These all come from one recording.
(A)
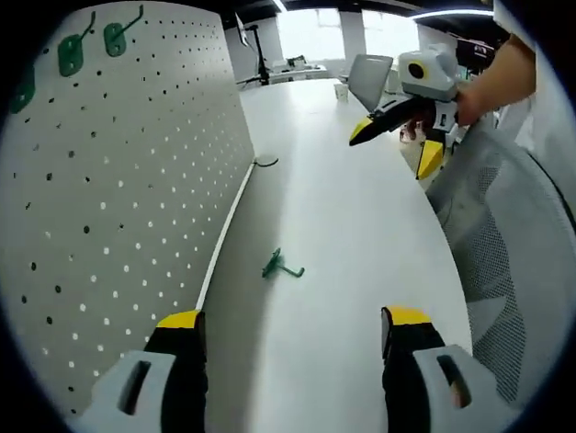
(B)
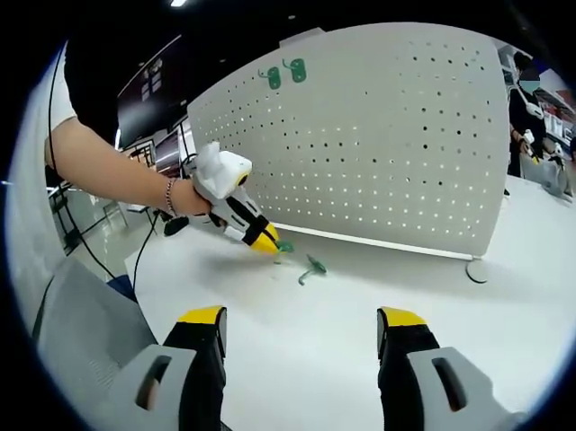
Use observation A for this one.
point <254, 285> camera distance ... 24 centimetres
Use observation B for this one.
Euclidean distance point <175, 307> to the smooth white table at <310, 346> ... 24 centimetres
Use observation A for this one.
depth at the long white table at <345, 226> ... 28 centimetres
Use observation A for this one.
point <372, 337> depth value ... 17 centimetres
